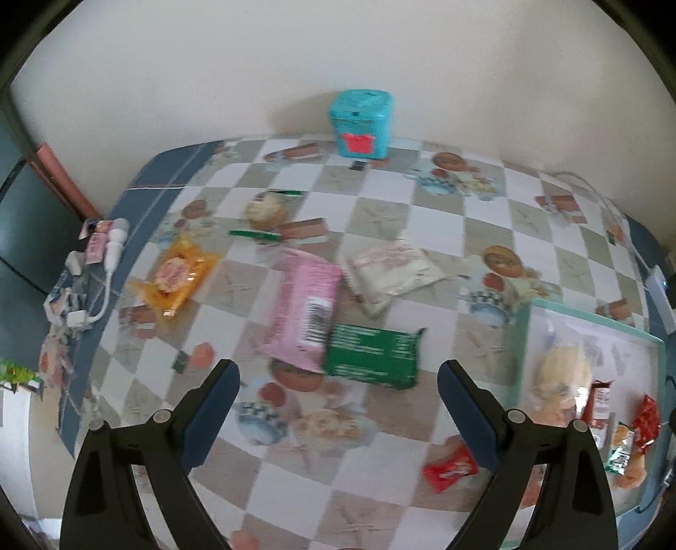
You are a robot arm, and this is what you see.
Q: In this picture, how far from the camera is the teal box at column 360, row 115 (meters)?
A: 0.268m
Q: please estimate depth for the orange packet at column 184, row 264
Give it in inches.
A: 9.9in
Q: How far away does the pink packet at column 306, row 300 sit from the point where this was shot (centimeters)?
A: 21.2cm
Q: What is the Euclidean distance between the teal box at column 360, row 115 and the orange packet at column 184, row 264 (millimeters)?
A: 273mm
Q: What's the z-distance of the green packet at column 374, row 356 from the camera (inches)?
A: 7.7in
